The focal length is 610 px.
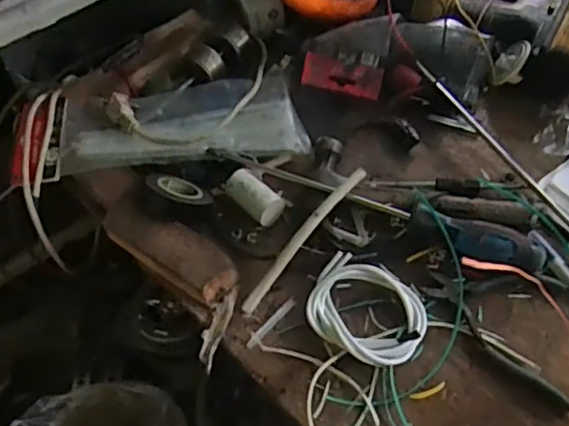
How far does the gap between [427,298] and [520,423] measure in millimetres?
115

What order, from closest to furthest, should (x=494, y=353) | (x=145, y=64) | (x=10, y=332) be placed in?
(x=494, y=353)
(x=145, y=64)
(x=10, y=332)

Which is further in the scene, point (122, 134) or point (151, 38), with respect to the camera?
point (151, 38)

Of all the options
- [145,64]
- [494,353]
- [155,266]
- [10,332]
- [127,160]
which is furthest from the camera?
[10,332]

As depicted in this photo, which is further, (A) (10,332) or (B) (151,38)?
(A) (10,332)

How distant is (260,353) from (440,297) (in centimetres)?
15.3

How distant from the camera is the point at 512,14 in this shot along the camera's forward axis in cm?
60.9

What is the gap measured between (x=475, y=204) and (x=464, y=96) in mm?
149

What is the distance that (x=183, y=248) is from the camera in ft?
1.686

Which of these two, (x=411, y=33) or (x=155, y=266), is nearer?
(x=155, y=266)

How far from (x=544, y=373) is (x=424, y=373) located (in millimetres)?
92

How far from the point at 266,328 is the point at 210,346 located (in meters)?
0.047

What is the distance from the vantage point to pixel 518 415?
0.440 meters

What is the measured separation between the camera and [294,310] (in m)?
0.505

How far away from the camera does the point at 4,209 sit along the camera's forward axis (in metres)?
0.813

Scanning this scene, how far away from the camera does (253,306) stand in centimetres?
50.8

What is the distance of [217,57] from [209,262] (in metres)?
0.240

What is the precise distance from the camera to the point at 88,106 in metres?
0.610

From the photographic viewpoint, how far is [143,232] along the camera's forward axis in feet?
1.727

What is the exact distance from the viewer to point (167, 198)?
1.779 ft

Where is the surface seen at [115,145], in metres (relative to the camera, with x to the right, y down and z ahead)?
(-0.159, -0.063, 0.578)

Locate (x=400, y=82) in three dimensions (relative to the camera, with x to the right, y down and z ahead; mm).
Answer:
(118, -133, 611)

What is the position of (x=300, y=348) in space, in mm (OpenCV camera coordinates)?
(13, 109, 487)
